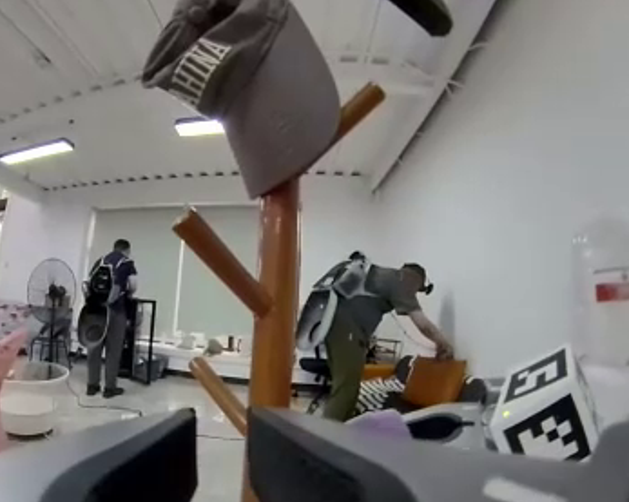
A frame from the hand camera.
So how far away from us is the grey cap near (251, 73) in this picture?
Roughly 17.6 cm.

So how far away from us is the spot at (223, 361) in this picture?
Roughly 310.1 cm.

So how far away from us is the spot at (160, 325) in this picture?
Roughly 328.6 cm.

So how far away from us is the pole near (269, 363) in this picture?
Roughly 18.5 cm.

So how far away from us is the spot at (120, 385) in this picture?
Roughly 220.1 cm.

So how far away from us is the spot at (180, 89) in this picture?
Roughly 17.6 cm.

